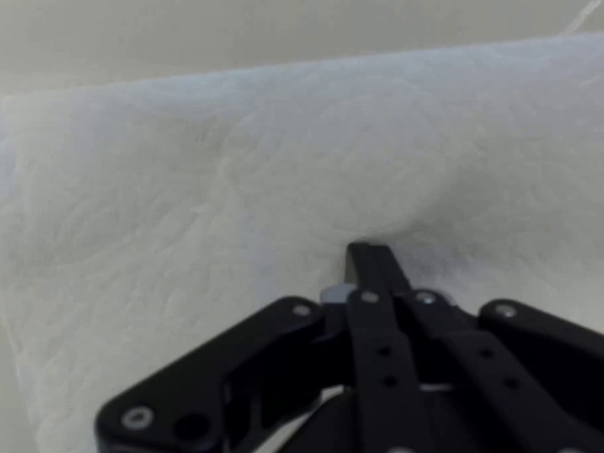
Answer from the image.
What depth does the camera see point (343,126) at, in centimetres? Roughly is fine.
about 16 centimetres
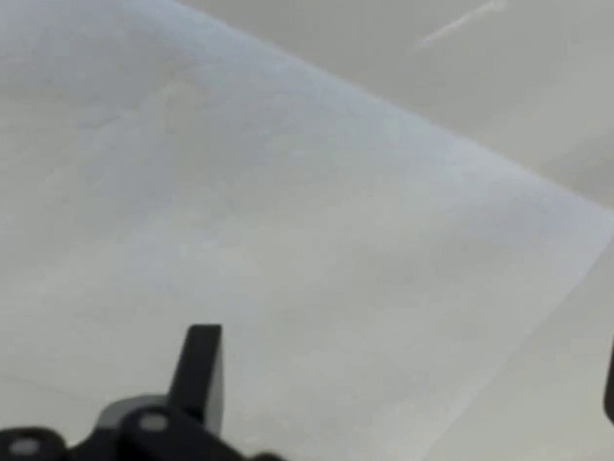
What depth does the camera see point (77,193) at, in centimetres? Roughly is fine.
about 27 centimetres
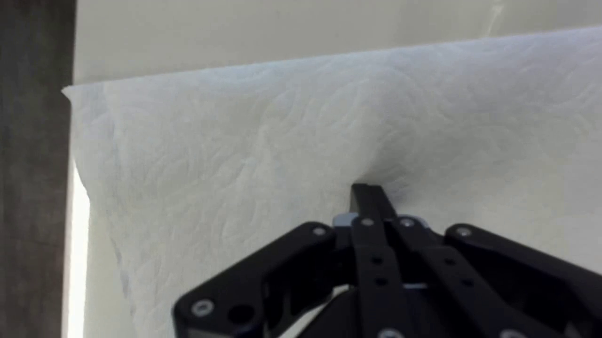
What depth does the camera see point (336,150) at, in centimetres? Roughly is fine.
about 16 centimetres
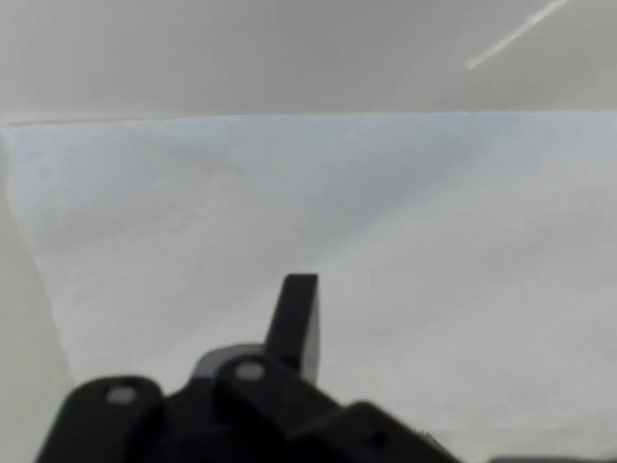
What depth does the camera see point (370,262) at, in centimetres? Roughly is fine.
about 31 centimetres
